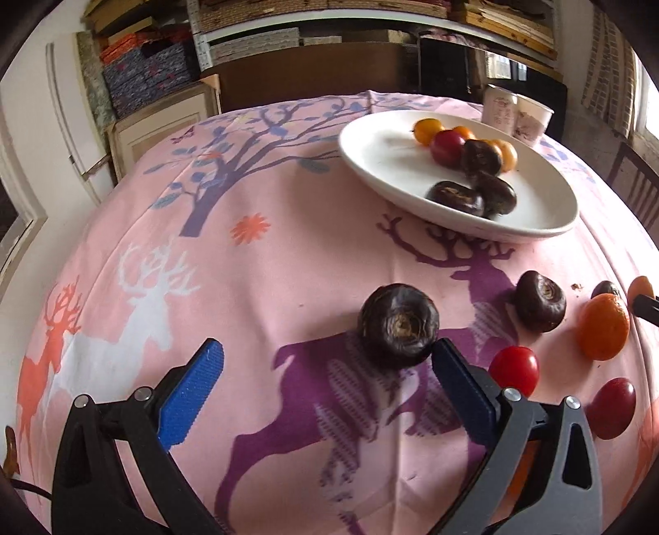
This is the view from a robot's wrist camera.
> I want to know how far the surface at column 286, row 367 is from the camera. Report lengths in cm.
~12.3 cm
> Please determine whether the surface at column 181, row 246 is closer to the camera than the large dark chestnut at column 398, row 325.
no
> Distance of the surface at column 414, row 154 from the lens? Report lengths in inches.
~9.7 in
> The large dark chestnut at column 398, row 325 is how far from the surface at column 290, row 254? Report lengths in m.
~0.092 m
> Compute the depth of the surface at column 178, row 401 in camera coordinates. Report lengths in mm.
~67 mm
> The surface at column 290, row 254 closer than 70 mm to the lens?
no
